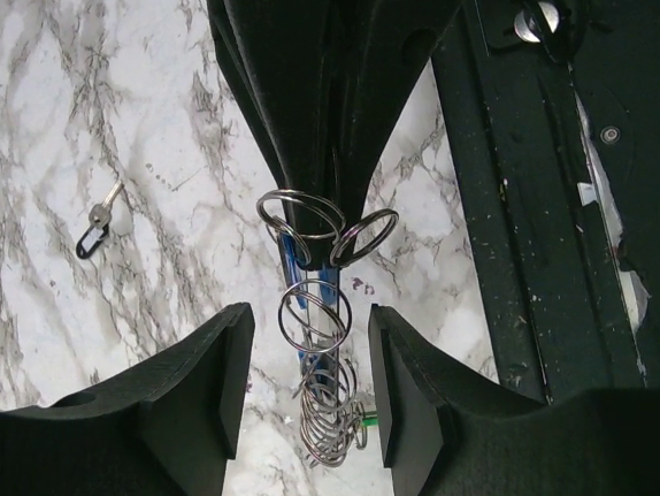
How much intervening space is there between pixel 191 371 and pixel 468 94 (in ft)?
1.08

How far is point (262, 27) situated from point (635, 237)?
0.32 m

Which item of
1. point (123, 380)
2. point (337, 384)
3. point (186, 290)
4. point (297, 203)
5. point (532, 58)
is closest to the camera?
point (123, 380)

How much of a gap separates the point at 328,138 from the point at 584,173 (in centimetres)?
27.8

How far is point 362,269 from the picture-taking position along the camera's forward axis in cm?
36.7

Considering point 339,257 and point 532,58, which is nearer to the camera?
point 339,257

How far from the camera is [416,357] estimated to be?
0.10 m

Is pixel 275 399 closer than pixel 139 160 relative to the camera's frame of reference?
Yes

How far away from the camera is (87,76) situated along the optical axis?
46.2 cm

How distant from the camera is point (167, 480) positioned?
0.08 meters

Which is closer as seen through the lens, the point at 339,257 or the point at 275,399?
the point at 339,257

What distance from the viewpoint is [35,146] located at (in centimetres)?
48.1

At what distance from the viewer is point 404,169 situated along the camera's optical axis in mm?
360

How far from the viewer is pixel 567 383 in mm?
320

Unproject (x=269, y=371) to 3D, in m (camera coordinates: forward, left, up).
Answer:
(0.388, 0.052, -0.107)

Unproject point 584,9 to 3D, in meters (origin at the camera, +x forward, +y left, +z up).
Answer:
(0.318, -0.179, 0.168)

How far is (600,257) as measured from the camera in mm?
316

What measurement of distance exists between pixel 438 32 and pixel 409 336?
70 millimetres

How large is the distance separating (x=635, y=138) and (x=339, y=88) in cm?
29.6

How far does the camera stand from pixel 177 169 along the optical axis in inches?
16.71

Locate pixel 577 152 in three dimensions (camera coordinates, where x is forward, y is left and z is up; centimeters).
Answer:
(32.3, -17.8, 6.9)

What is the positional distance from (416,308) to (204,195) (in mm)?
216

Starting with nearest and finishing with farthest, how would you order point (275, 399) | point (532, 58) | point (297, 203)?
point (297, 203) → point (532, 58) → point (275, 399)
